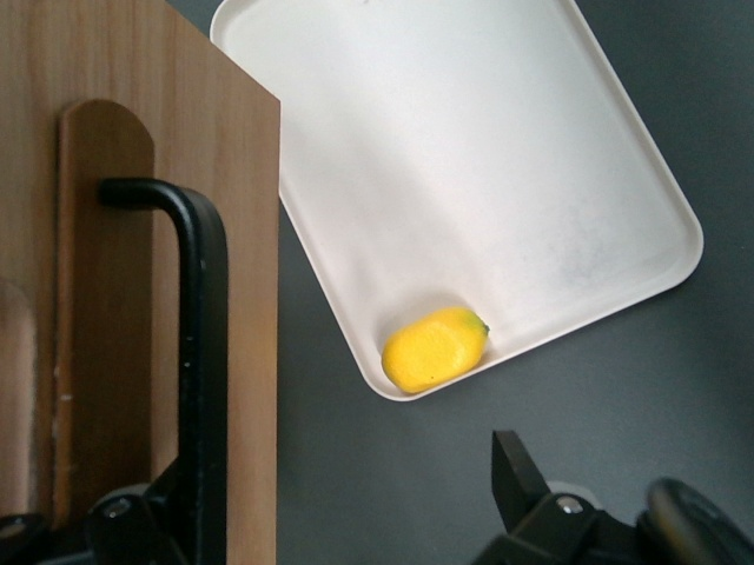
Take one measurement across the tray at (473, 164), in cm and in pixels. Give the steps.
True span ≈ 27.1 cm
Opposite edges: (289, 214), (611, 71)
Span in the image = sqrt((611 - 289)^2 + (214 - 71)^2) = 352 px
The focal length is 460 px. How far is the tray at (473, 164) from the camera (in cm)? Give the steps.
Distance from the camera = focal length * true span / span in the image = 460 * 27.1 / 352 = 35.4 cm
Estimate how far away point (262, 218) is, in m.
0.214
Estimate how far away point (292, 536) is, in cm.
40.7
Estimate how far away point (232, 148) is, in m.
0.194
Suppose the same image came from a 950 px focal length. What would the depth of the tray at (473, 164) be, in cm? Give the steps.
Distance from the camera = focal length * true span / span in the image = 950 * 27.1 / 352 = 73.1 cm
